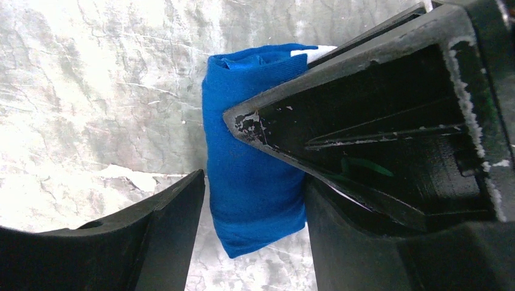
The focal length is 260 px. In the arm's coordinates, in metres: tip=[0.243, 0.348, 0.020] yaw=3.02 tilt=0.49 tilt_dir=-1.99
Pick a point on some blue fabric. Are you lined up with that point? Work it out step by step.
Blue fabric: at (256, 202)
Where the gripper would land: (252, 177)
Offset right in the picture ≈ -0.001 m
Offset up in the picture ≈ 0.000 m
Picture right, in the arm's axes = (cos(yaw), sin(yaw)) = (cos(3.02), sin(3.02)) = (-0.993, 0.121)
Picture up, in the arm's axes = (-sin(yaw), cos(yaw)) = (-0.121, -0.993)
Move = offset right * picture right + offset up * picture up = -0.001 * (-0.993, 0.121) + 0.000 * (-0.121, -0.993) = (0.001, 0.000) m
Target = tip + move = (0.243, 0.348) + (0.001, 0.000) = (0.244, 0.348) m
Length of the move = sqrt(0.001^2 + 0.000^2) = 0.001 m
Lined up (within 0.02 m)? 0.001 < 0.02, so yes
